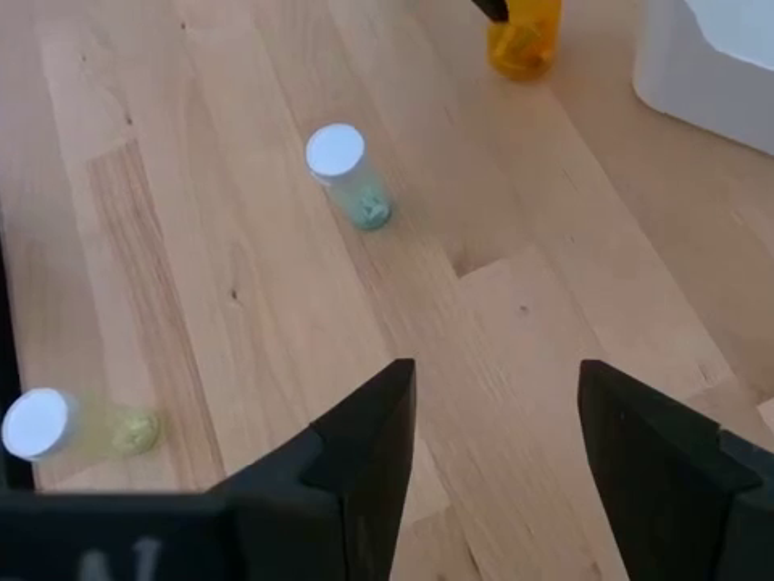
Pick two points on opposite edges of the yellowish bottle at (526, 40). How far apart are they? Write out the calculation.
Real size ~ 3.7 cm
Edge pixels: (487, 40), (557, 40)
Size in the image = 557 - 487 = 70 px
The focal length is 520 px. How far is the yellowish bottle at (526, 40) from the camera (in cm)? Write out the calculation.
Distance = focal length * real size / size in the image = 520 * 3.7 / 70 = 27.5 cm
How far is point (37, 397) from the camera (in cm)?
20.7
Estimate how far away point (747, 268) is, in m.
0.252
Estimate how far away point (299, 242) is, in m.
0.285
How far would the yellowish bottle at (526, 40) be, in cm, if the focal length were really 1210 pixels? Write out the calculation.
Distance = focal length * real size / size in the image = 1210 * 3.7 / 70 = 64.0 cm
